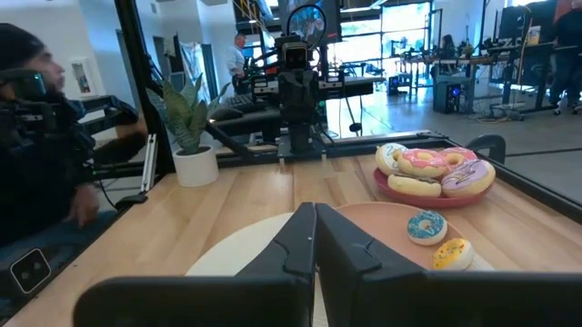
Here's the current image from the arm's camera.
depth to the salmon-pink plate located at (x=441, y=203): 45.2 centimetres.
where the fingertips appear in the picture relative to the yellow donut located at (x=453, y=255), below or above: Above.
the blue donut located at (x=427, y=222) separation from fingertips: 32.0 centimetres.
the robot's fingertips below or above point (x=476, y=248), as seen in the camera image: Above.
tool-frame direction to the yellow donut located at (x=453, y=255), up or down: Down.
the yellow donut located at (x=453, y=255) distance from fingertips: 25.9 centimetres.
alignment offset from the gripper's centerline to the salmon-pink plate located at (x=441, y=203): 22.2 centimetres to the right and 15.6 centimetres down.
